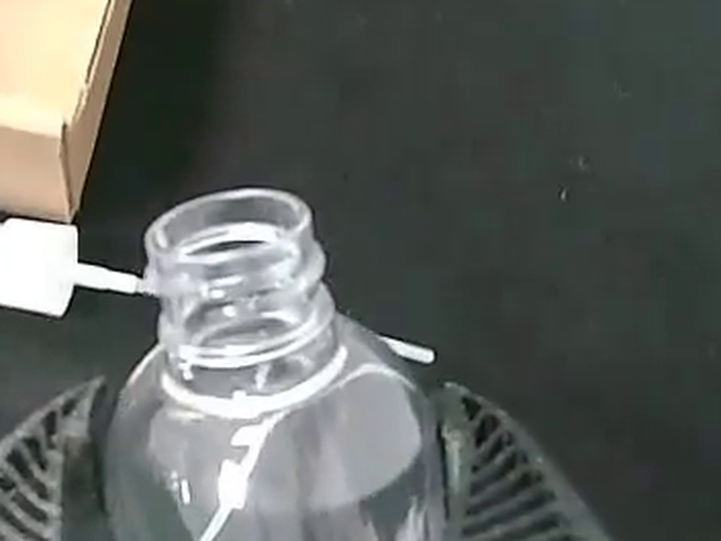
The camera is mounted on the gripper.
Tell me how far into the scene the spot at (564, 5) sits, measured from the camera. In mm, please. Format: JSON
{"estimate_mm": 314}

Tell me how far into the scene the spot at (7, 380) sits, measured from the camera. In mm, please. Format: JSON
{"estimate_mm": 232}

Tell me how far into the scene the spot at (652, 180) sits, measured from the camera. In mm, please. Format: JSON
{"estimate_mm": 297}

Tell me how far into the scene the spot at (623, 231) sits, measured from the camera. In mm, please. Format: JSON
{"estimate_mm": 288}

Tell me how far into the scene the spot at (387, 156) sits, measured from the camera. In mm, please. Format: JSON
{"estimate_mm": 280}

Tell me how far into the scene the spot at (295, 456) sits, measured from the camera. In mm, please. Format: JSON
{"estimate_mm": 109}

